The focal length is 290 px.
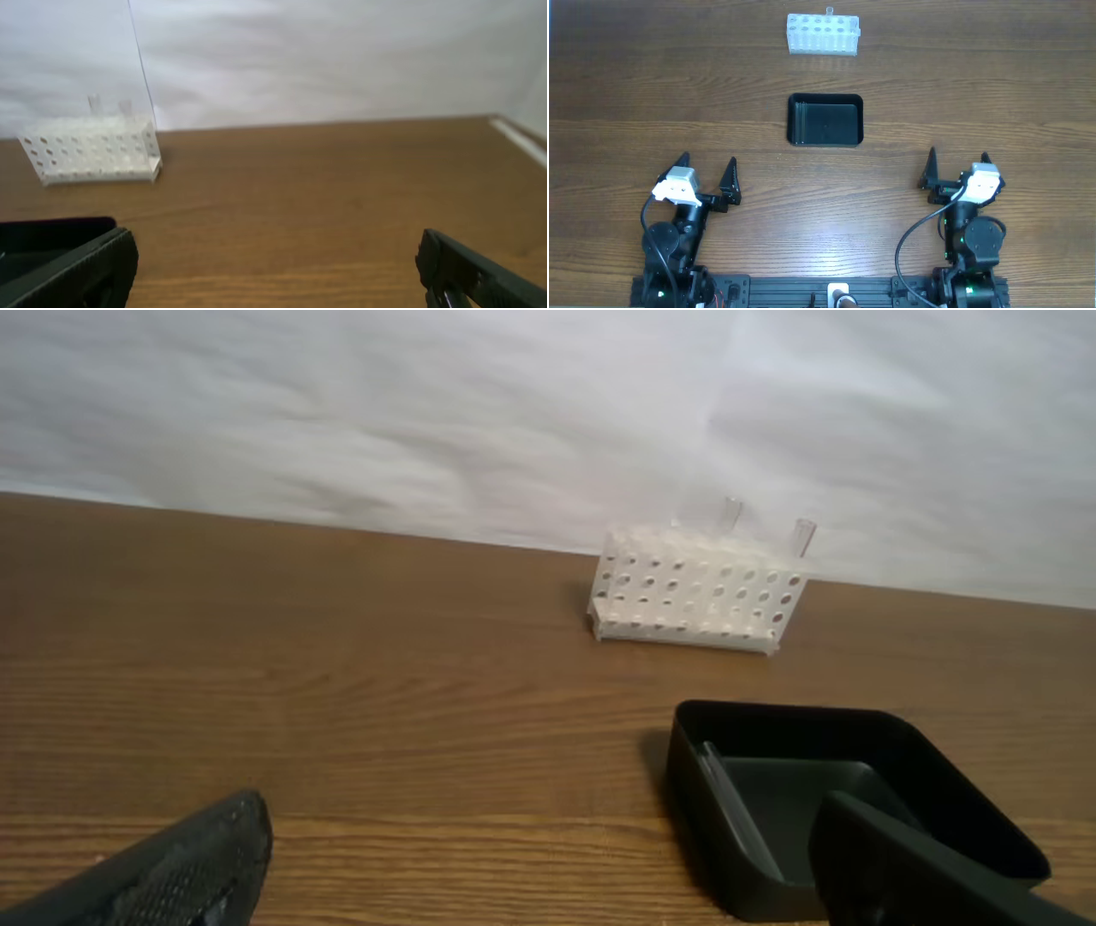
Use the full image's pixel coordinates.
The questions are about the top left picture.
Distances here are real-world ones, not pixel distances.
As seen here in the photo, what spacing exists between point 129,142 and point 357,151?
0.380 m

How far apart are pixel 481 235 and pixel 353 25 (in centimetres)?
41.2

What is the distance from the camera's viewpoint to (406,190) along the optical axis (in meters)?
0.427

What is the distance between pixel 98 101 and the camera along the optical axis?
0.592 meters

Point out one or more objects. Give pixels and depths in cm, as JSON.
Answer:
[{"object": "rack", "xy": [91, 150], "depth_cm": 44.0}]

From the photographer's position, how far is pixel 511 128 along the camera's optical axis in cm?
60.3

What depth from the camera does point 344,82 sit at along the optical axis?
0.604 m

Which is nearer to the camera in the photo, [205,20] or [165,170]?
[165,170]

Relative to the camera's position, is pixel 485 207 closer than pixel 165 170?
Yes

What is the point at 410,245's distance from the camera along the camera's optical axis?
13.19 inches

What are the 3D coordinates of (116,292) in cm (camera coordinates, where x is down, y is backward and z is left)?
(4.1, -8.6, 4.7)

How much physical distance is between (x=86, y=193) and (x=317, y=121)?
45.4cm

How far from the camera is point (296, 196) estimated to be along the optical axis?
1.383 feet

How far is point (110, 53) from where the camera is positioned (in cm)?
55.0

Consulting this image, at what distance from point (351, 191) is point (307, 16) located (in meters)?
0.333

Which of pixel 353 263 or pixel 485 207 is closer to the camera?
pixel 353 263

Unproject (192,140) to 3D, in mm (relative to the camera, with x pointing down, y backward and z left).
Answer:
(-28, -590, 163)

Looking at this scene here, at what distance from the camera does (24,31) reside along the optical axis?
0.526 meters
